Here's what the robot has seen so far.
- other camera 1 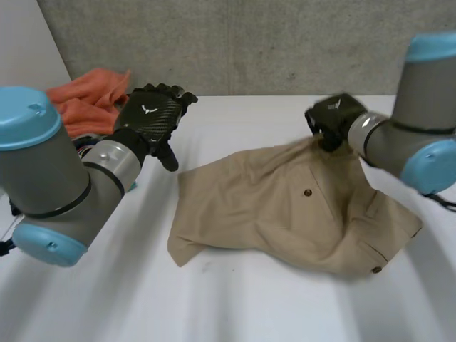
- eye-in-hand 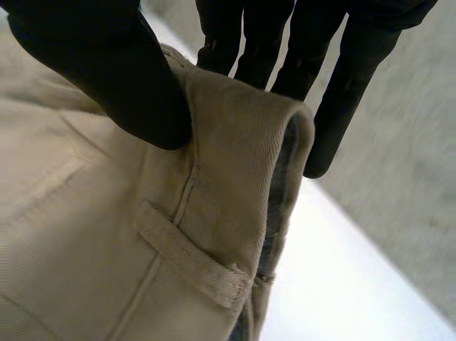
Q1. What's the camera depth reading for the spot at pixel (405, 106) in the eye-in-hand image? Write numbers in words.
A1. Four hundred sixty-four millimetres

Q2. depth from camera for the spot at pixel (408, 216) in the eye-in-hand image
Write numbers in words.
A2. Four hundred ninety-five millimetres

